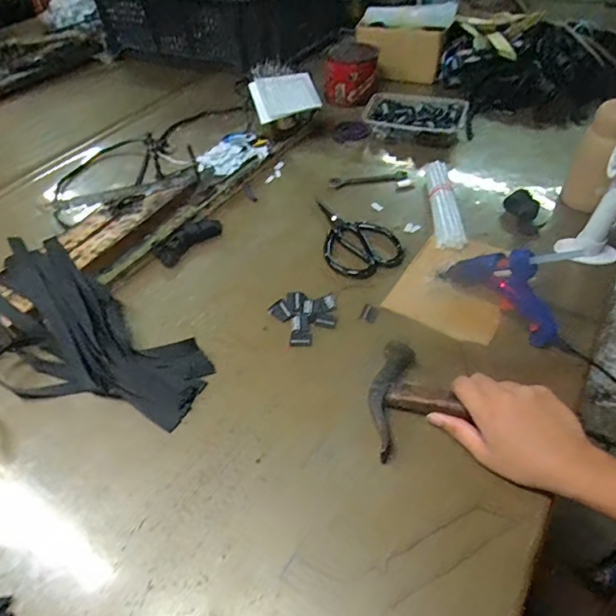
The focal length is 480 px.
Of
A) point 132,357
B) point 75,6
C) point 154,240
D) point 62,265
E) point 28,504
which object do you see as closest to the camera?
point 28,504

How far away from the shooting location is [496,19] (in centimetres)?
95.1

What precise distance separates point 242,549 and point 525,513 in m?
0.238

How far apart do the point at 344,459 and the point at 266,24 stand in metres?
0.930

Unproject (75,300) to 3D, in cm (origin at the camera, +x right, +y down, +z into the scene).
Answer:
(-26.4, -0.8, 54.8)

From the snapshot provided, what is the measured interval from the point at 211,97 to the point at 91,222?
22.67 inches

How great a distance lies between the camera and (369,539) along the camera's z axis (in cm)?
39.4

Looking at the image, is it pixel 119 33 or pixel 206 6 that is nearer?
pixel 206 6

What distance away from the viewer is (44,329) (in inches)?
21.10

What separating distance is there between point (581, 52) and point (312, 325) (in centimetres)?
89.9

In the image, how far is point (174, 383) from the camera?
19.77 inches

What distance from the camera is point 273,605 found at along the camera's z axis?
36.1 centimetres

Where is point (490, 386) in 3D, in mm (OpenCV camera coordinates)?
(166, 71, 429)

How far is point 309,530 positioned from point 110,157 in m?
0.747

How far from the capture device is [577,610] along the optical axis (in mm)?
501

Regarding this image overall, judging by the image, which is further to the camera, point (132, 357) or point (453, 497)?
point (132, 357)

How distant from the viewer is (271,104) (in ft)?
2.523

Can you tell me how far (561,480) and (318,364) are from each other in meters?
0.252

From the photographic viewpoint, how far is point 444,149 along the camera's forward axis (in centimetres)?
82.1

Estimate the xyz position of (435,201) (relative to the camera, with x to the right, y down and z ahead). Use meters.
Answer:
(0.180, -0.150, 0.673)

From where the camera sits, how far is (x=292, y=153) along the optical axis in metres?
0.841

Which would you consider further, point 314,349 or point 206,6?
point 206,6

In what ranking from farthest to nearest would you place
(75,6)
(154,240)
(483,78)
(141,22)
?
(75,6)
(141,22)
(483,78)
(154,240)
